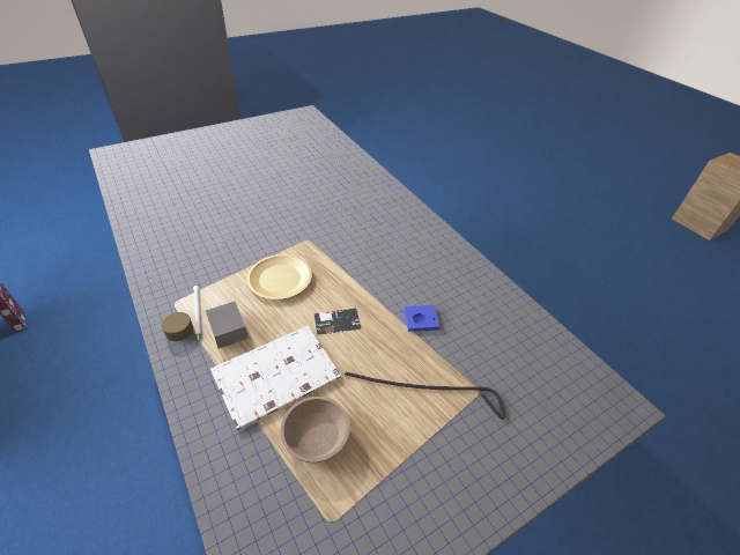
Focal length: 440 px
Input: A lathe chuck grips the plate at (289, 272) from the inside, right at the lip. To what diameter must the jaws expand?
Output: Approx. 12.5 cm
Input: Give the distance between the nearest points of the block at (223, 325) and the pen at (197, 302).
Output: Approx. 1.5 cm
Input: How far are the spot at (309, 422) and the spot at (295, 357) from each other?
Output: Approx. 12.7 cm
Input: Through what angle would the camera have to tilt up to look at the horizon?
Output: Approx. 44°
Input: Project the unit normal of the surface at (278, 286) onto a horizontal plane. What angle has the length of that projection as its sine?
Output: Approx. 0°
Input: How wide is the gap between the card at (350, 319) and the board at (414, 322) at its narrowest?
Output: Approx. 8.9 cm
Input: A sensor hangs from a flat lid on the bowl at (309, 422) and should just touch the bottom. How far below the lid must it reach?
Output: Approx. 2.1 cm
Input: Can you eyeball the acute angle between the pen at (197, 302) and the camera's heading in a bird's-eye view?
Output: Approx. 20°
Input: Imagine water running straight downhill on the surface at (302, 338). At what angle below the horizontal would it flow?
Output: Approx. 0°
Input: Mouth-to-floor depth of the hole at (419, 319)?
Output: Approx. 0.8 cm
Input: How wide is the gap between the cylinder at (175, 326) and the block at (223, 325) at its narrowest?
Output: Approx. 2.9 cm
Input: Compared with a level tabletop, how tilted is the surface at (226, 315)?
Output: Approx. 0°
